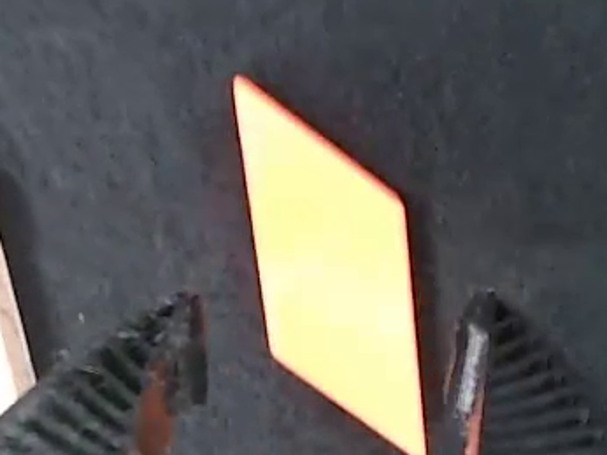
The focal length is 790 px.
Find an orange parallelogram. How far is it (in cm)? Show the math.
Pixel: (327, 222)
Edges: (261, 279), (408, 258)
Size in the image = sqrt((408 - 261)^2 + (279 - 258)^2) = 148 px
Real size ≈ 2.5 cm
Depth = focal length * real size / size in the image = 790 * 2.5 / 148 = 13.3 cm
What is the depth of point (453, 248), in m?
0.14
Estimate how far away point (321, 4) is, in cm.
13.0
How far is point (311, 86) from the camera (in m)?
0.13
